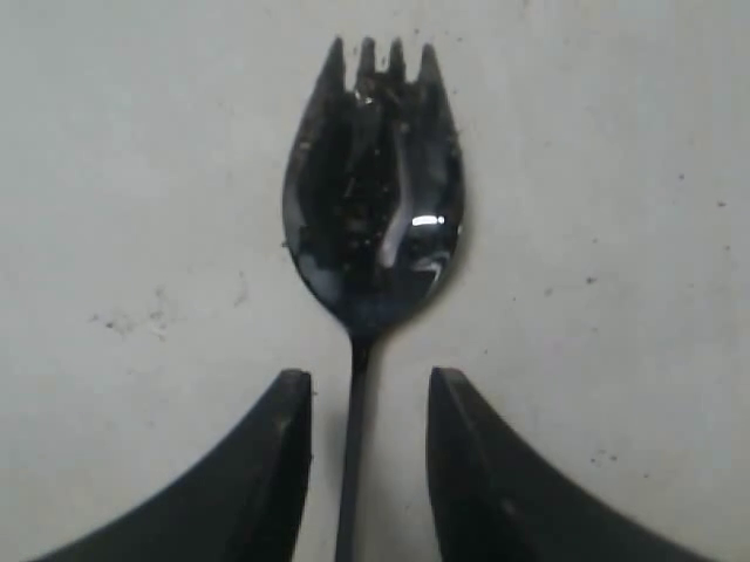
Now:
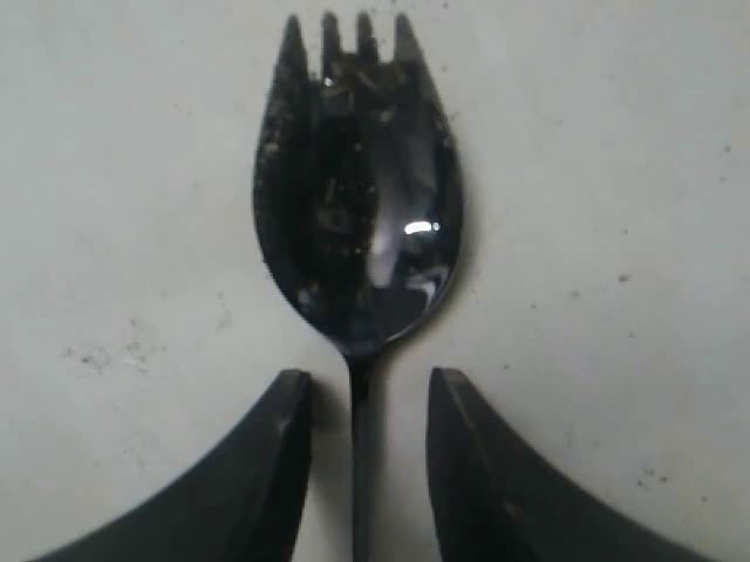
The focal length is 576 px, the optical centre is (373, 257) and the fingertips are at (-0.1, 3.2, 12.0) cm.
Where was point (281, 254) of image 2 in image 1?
[302, 241]
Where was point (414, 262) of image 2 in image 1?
[419, 248]
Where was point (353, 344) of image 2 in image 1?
[357, 324]
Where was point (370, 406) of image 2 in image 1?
[367, 379]
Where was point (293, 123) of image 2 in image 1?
[325, 127]
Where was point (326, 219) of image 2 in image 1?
[343, 212]
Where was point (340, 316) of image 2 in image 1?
[349, 297]
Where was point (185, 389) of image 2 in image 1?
[201, 357]
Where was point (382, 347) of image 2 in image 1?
[383, 326]
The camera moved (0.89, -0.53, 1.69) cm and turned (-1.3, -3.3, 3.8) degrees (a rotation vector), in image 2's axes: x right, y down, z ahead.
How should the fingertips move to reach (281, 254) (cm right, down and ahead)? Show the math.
Match in image 1: (302, 241)
Lens distortion: small
Without the rotation = (302, 241) rotated by (1.3, 3.3, -3.8) degrees = (334, 232)
Disparity in x = 334 - 281 = 53 px
Pixels from centre = 334 - 373 = -39 px
Depth = (focal length * move right - pixels from centre * move ahead) / disparity = (576 * 0.89 - (-39) * 1.69) / 53 = (512.64 - (-65.91)) / 53 = 578.55 / 53 = 10.9 cm
Right of the camera = (x - centre x) * depth / focal length = (281 - 373) * 10.9 / 576 = -1.7 cm
Down from the camera = (y - centre y) * depth / focal length = (254 - 257) * 10.9 / 576 = -0.1 cm
From the fingertips = (right, down, depth) - fingertips = (-1.7, -0.1, 10.9) - (-0.1, 3.2, 12.0) = (-1.6, -3.3, -1.1) cm
Is that point where the fingertips would close? no
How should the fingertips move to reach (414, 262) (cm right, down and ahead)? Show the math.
Match in image 1: (419, 248)
Lens distortion: small
Without the rotation = (419, 248) rotated by (1.3, 3.3, -3.8) degrees = (451, 231)
Disparity in x = 451 - 414 = 37 px
Pixels from centre = 451 - 373 = 78 px
Depth = (focal length * move right - pixels from centre * move ahead) / disparity = (576 * 0.89 - 78 * 1.69) / 37 = (512.64 - 131.82) / 37 = 380.82 / 37 = 10.3 cm
Right of the camera = (x - centre x) * depth / focal length = (414 - 373) * 10.3 / 576 = 0.7 cm
Down from the camera = (y - centre y) * depth / focal length = (262 - 257) * 10.3 / 576 = 0.1 cm
From the fingertips = (right, down, depth) - fingertips = (0.7, 0.1, 10.3) - (-0.1, 3.2, 12.0) = (0.8, -3.1, -1.7) cm
Is that point where the fingertips would close? no
